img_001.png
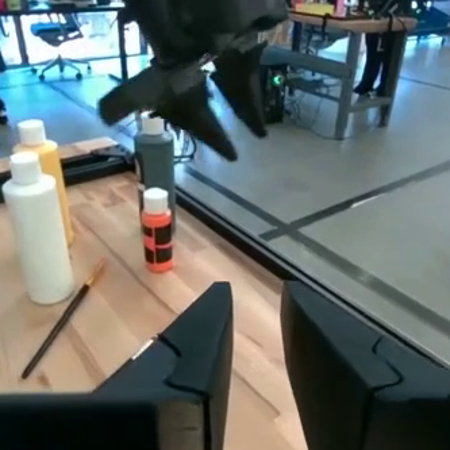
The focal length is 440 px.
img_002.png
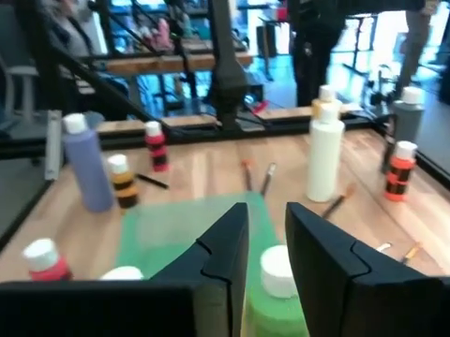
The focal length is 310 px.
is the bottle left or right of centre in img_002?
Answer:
left
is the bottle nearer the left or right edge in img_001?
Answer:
left
